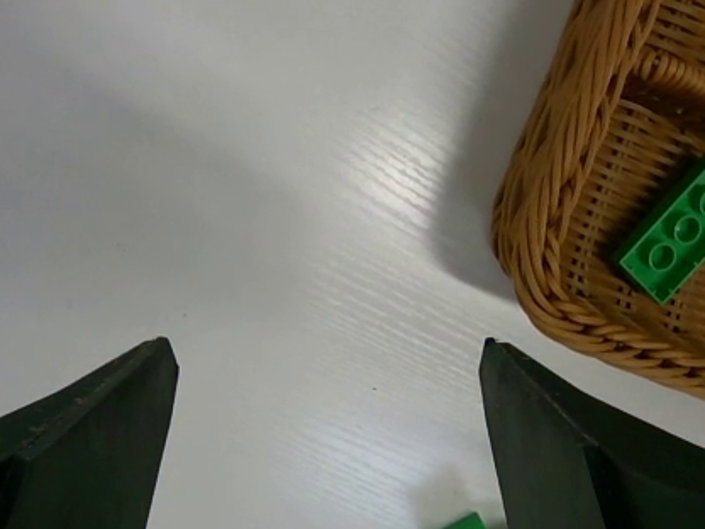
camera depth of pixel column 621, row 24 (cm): 22.5
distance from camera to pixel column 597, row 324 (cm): 24.9
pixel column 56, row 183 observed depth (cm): 27.0
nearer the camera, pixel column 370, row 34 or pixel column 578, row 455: pixel column 578, row 455
